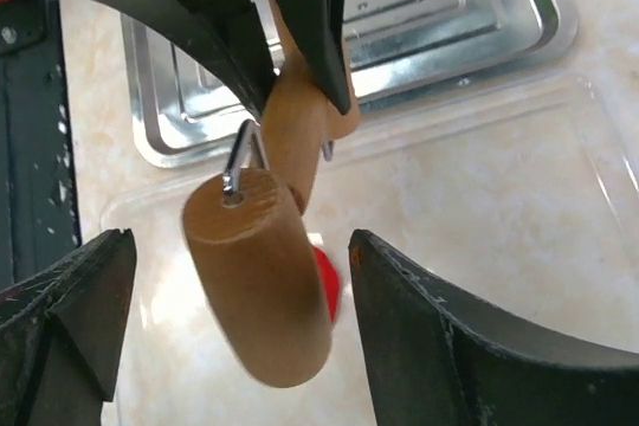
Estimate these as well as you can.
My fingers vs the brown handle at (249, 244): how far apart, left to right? Probably 0.3 cm to the right.
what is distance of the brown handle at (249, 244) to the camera Somewhere near 11.0 cm.
